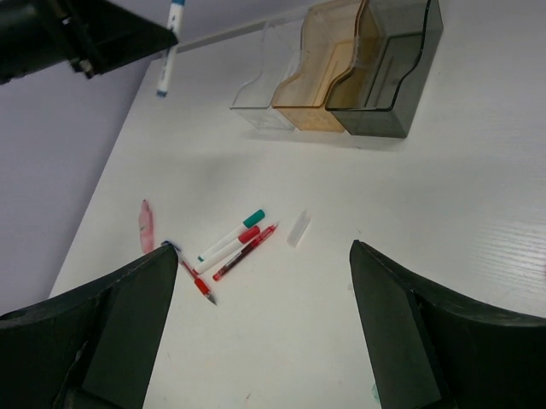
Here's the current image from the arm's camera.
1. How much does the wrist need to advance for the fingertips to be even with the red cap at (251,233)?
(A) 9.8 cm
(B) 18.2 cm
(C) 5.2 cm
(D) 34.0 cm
(B)
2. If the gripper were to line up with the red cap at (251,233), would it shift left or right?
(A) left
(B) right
(A)
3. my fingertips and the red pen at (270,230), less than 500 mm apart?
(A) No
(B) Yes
(B)
